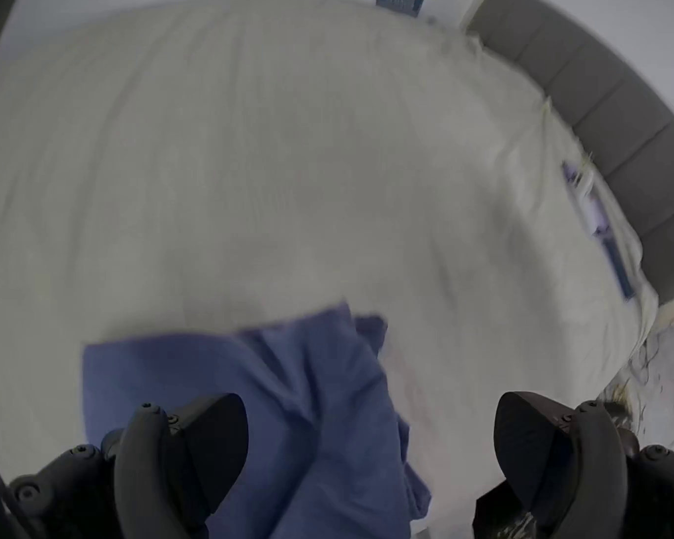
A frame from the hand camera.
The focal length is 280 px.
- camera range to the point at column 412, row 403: 20.5 centimetres.
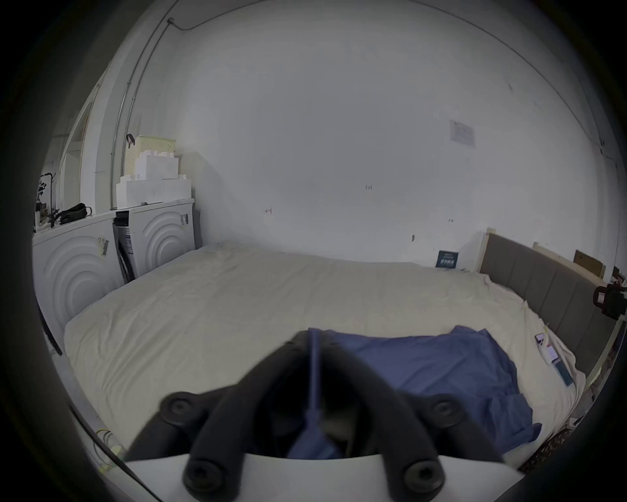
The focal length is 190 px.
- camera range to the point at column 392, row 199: 107.4 centimetres.
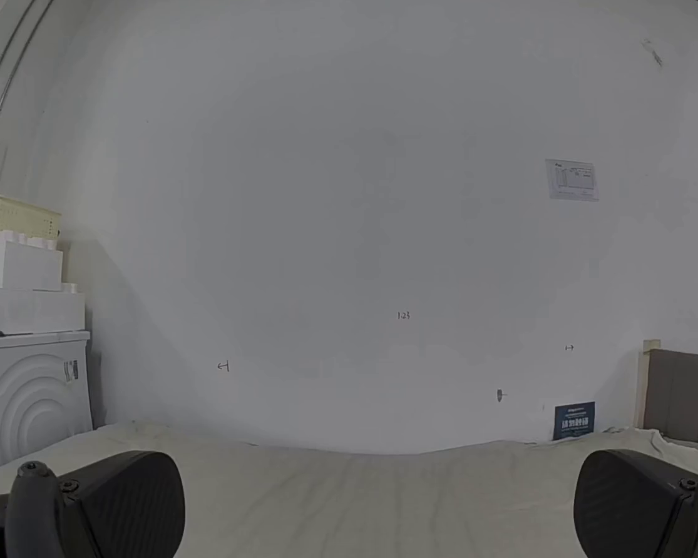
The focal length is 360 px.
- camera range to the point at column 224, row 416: 120.7 centimetres.
